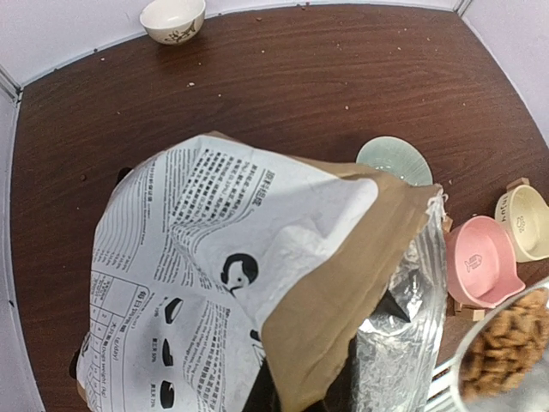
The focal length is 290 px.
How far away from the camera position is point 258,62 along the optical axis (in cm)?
44.3

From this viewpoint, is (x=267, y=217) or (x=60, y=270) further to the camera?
(x=60, y=270)

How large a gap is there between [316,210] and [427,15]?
2.460 feet

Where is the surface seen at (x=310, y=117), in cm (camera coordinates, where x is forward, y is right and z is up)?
(41.8, 4.2, 14.7)

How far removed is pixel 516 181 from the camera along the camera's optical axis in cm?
39.5

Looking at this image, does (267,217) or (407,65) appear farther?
(407,65)

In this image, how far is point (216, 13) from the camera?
48.0cm

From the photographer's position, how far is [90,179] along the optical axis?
36.1cm

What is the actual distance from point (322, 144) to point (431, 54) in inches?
14.68

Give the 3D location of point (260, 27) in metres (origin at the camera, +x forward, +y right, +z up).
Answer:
(0.472, -0.041, 0.357)

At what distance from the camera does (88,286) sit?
0.320 meters

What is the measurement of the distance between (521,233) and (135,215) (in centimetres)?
54.3

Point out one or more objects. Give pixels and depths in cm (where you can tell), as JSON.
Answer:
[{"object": "bag", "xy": [214, 283]}, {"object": "pale green bowl", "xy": [395, 159], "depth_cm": 36.7}]

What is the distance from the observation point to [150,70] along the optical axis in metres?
0.423

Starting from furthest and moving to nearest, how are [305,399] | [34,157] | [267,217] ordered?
[34,157] → [267,217] → [305,399]

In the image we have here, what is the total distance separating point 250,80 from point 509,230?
1.562ft

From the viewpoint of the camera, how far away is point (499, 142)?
454mm

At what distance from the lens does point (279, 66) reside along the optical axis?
0.444 meters
